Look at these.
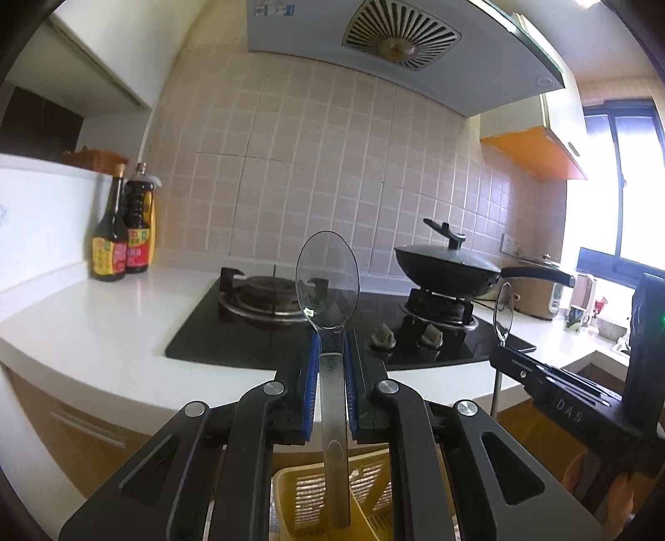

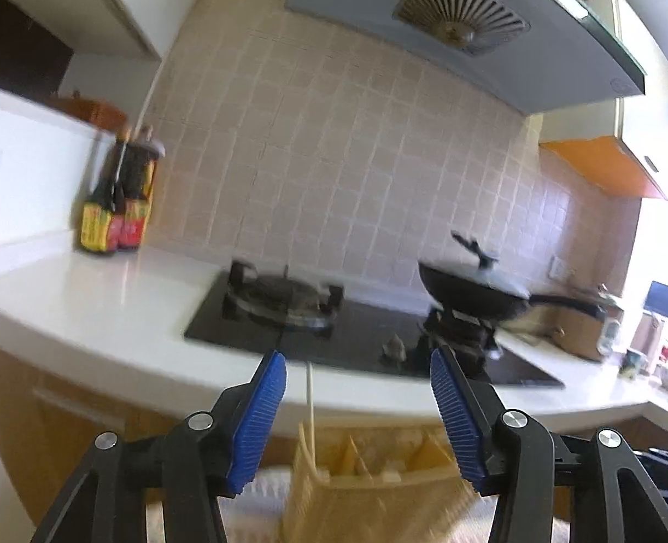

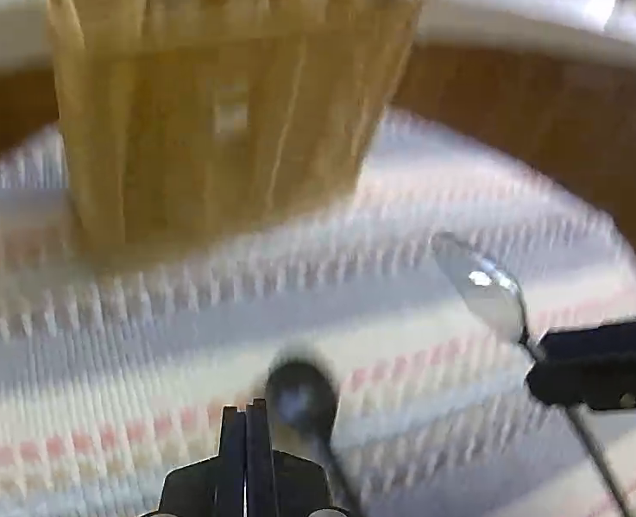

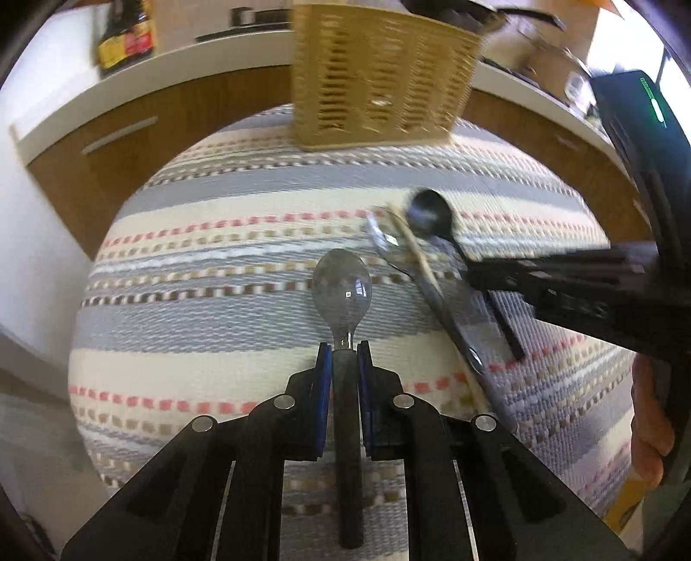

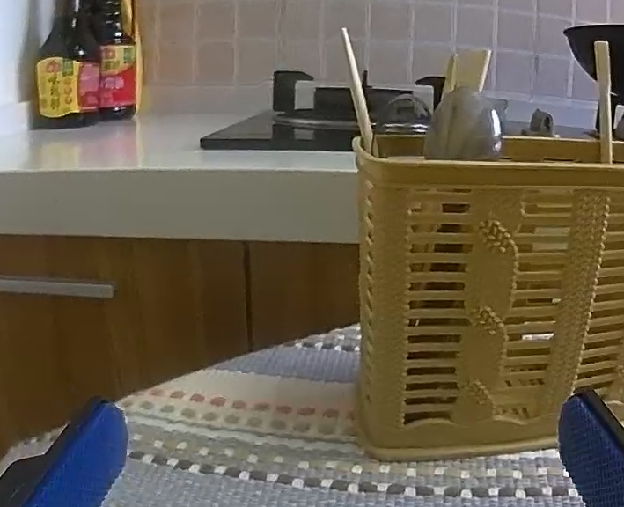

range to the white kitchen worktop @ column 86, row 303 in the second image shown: 14.8 inches.
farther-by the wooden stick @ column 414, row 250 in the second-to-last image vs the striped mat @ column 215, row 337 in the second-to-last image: 1.5 inches.
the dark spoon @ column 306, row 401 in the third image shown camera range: 9.9 inches.
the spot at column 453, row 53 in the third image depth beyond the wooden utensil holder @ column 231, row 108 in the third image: 11.8 inches.
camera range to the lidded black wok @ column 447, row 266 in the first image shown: 19.9 inches.
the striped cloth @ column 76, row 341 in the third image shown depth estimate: 9.8 inches.
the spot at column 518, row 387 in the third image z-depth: 11.9 inches.
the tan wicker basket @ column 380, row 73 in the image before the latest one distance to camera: 6.8 inches.
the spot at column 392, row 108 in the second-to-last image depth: 8.3 inches.
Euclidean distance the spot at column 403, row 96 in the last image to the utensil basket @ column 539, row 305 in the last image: 18.5 inches.
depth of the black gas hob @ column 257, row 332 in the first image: 14.9 inches.
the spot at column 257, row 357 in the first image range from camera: 12.2 inches.
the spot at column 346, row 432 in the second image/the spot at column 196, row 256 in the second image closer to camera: The spot at column 346, row 432 in the second image.
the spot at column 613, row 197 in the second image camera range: 43.3 inches.
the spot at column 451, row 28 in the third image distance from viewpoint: 18.7 inches.
